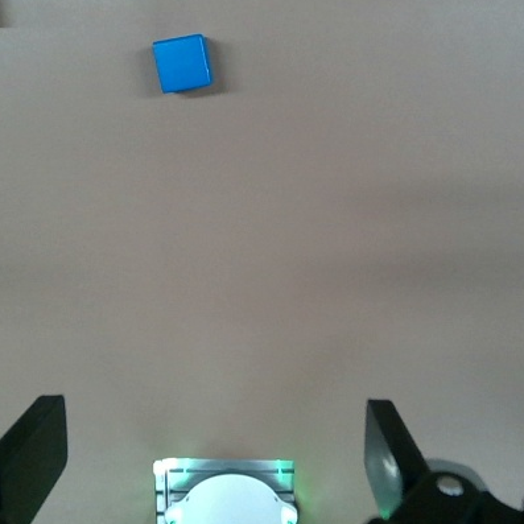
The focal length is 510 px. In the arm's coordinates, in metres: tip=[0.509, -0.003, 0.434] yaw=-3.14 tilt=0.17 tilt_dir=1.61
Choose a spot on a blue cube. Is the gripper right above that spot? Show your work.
Blue cube: pixel (182, 64)
Where the gripper would land: (239, 169)
Offset right in the picture ≈ -0.052 m
Offset up in the picture ≈ 0.115 m
Picture right, in the arm's axes = (cos(yaw), sin(yaw)) = (cos(-3.14), sin(-3.14)) = (-1.000, -0.002)
Picture up, in the arm's axes = (-sin(yaw), cos(yaw)) = (0.002, -1.000)
Move = offset right · picture right + offset up · picture up = -0.052 · (-1.000, -0.002) + 0.115 · (0.002, -1.000) = (0.052, -0.115) m
Target = tip + move = (0.509, -0.003) + (0.052, -0.115) = (0.561, -0.118) m
Distance to move = √(0.052² + (-0.115)²) = 0.126 m
Lined up (within 0.02 m)? 0.126 ≥ 0.02, so no
